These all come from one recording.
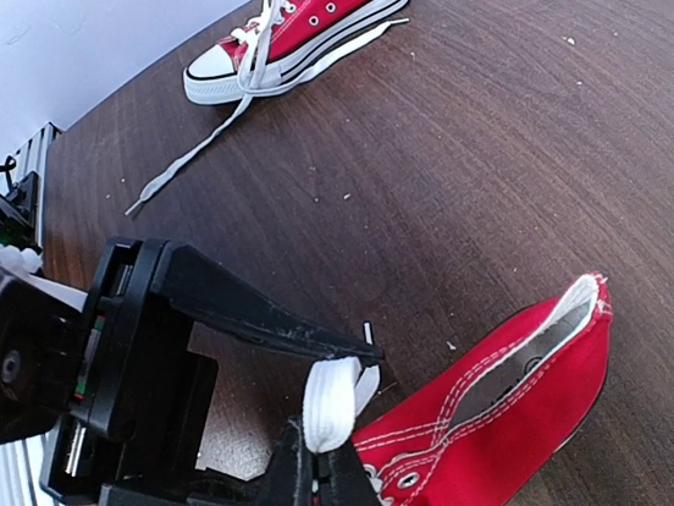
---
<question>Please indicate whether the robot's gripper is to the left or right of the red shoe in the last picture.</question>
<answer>left</answer>
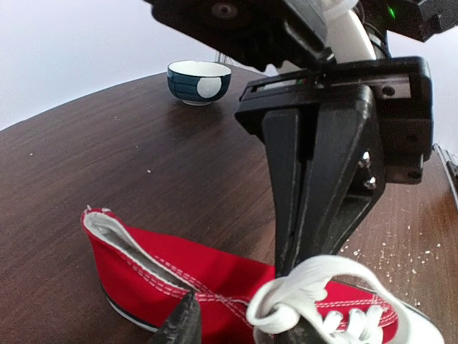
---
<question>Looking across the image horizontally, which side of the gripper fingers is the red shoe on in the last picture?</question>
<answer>left</answer>
